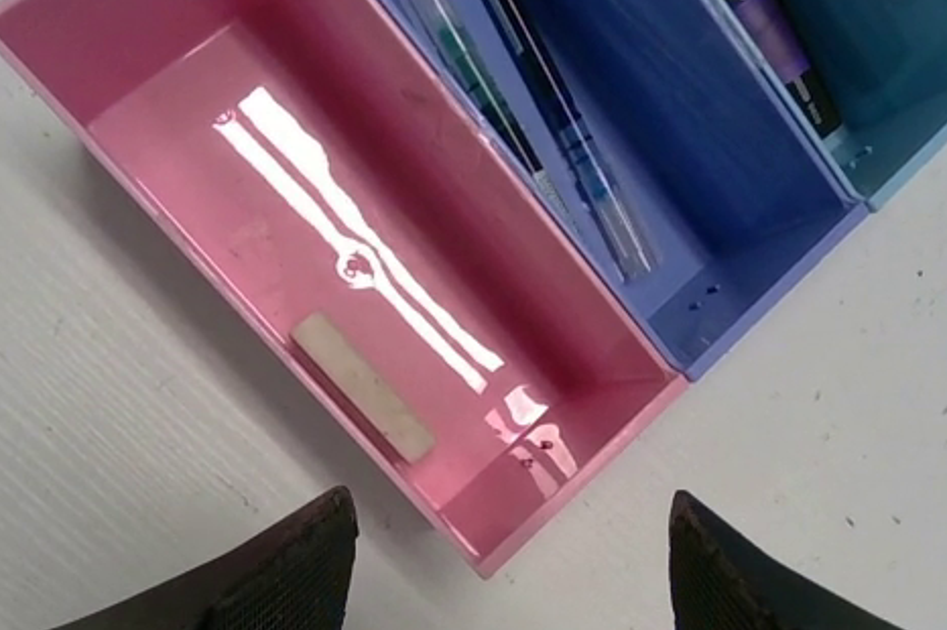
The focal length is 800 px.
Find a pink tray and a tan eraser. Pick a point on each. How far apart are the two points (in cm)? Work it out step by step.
Pink tray: at (220, 57), depth ≈ 24.2 cm
Tan eraser: at (320, 338), depth ≈ 23.5 cm
Difference in the image plane ≈ 9.3 cm
Depth difference = 24.2 − 23.5 = 0.7 cm
Total distance = √(difference in the image plane² + depth difference²) = √(9.3² + 0.7²) = 9.3 cm
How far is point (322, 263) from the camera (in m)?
0.253
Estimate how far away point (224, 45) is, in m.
0.242
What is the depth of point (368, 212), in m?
0.256
